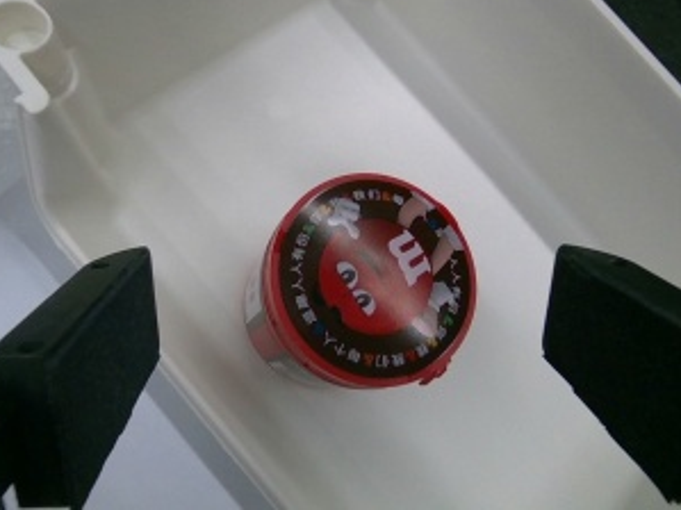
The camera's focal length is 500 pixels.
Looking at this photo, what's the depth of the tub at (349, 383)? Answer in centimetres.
14.0

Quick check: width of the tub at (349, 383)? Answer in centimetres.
6.5

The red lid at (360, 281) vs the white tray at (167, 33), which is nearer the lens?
red lid

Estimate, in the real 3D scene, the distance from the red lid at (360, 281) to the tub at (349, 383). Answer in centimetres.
2.9

